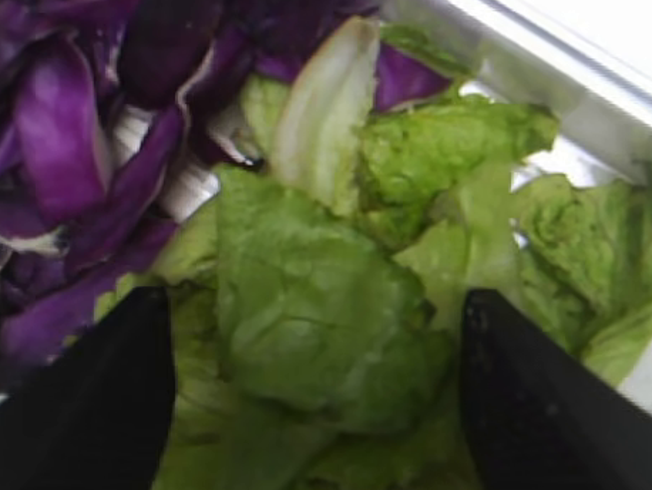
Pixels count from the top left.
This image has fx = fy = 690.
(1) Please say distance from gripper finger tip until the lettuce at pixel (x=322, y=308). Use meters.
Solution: 0.006
